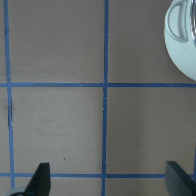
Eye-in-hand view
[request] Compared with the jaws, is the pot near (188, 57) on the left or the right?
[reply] right
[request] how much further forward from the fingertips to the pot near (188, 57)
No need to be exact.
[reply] 0.21 meters
